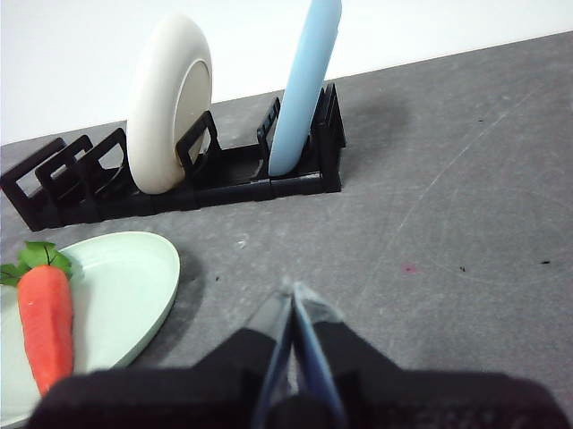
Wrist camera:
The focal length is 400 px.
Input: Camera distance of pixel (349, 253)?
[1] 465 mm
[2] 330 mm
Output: [2] 330 mm
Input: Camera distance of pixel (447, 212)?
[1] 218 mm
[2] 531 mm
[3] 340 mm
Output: [3] 340 mm
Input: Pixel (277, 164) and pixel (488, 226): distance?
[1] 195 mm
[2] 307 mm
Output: [1] 195 mm
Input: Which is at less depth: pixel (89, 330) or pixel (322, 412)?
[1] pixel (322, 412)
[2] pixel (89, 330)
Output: [1] pixel (322, 412)
